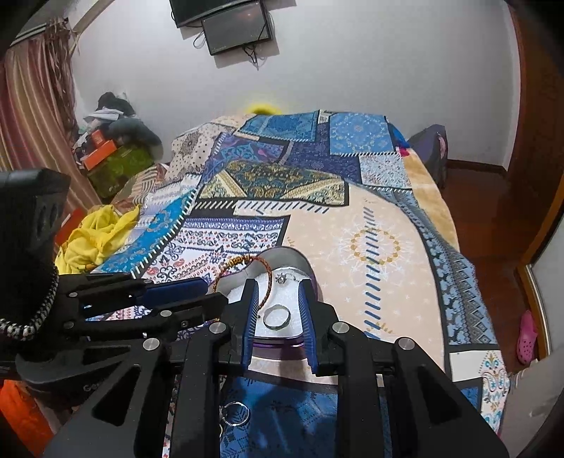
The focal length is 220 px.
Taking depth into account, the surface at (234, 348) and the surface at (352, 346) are 4.2 cm apart.
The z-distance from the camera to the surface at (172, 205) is 35.8 cm.
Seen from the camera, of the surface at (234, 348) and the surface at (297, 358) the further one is the surface at (297, 358).
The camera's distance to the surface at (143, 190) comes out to 95.1 cm.
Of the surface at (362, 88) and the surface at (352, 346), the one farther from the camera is the surface at (362, 88).
